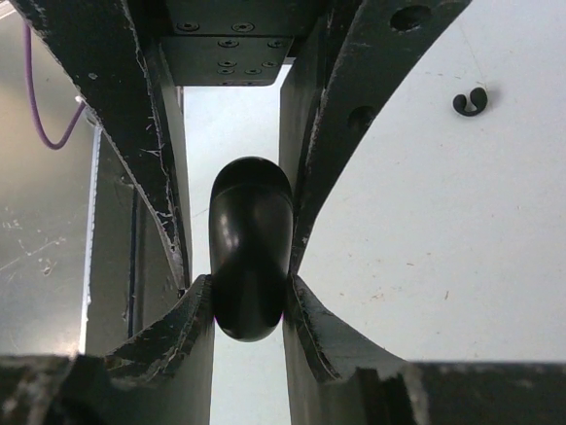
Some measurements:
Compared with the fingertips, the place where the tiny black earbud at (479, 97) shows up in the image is higher.
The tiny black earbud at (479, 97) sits 31.7 cm from the gripper's fingertips.
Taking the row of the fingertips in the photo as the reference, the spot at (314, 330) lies below it.
